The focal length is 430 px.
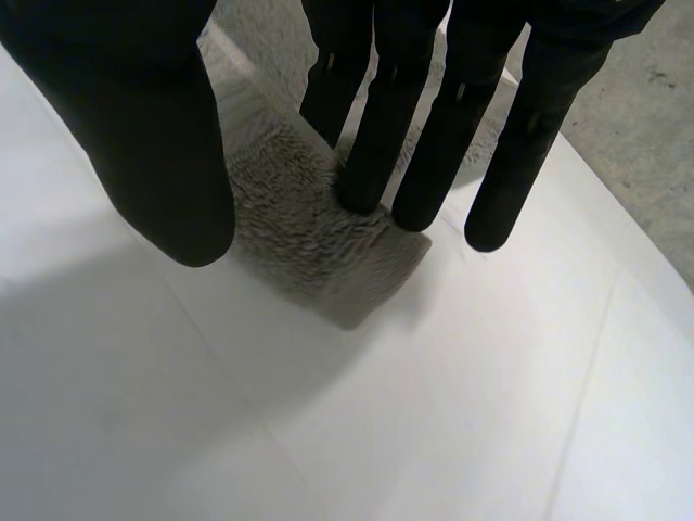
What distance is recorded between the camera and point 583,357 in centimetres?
25.1

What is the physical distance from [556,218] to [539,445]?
0.724 ft

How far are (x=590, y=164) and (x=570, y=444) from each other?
433 mm

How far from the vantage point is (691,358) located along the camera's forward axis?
1.188 feet

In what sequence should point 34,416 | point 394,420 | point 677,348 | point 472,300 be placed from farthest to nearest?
point 677,348 > point 472,300 > point 394,420 > point 34,416

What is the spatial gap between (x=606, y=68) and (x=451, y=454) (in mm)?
509

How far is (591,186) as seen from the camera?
484 millimetres

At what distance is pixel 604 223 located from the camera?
0.43 metres

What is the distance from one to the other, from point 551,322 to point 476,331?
0.07 meters

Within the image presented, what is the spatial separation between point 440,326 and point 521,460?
0.07 m

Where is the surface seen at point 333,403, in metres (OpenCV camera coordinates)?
(-0.003, 0.050, 0.147)

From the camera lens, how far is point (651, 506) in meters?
0.22

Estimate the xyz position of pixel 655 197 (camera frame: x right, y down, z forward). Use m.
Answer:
(0.372, -0.071, 0.504)

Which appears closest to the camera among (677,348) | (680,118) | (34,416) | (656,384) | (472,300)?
(34,416)

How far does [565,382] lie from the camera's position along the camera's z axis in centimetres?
22.7

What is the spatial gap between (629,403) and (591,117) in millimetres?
386

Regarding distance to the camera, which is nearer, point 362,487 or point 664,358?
point 362,487

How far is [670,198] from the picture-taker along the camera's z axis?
49.6cm

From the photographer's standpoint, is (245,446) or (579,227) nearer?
(245,446)

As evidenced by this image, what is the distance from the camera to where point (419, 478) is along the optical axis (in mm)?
151

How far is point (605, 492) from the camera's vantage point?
201 millimetres

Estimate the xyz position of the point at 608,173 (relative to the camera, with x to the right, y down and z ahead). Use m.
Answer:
(0.327, -0.103, 0.522)

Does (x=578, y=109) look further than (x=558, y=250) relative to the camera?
Yes
